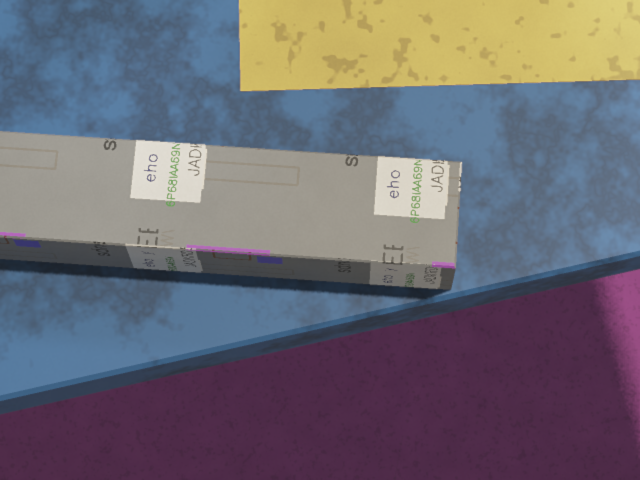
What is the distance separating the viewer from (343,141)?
877mm

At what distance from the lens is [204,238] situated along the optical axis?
0.83m

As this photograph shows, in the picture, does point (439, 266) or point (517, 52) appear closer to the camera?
point (439, 266)

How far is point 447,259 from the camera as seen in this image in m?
0.82

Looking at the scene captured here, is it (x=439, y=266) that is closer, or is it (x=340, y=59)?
(x=439, y=266)

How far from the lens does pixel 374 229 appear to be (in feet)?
2.71

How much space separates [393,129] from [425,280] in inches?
3.00

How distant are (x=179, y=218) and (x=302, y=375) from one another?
750 millimetres

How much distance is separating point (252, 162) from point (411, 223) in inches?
2.88

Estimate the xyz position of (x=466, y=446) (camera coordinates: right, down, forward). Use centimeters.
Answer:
(11.6, 16.4, 155.2)

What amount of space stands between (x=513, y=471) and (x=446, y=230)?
0.75 metres

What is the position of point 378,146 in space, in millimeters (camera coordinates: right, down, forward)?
(26, -42, 877)

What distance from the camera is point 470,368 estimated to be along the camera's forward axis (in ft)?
5.15

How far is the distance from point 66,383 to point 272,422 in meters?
0.72

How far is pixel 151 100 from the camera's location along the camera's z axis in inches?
34.79

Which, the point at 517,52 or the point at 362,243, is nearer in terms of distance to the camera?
the point at 362,243

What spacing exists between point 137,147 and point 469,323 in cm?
77.5

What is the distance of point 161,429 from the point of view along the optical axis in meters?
1.56

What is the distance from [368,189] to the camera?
832mm

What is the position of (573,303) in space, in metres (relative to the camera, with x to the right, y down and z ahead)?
(0.206, 0.052, 1.583)

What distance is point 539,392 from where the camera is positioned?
1563 mm
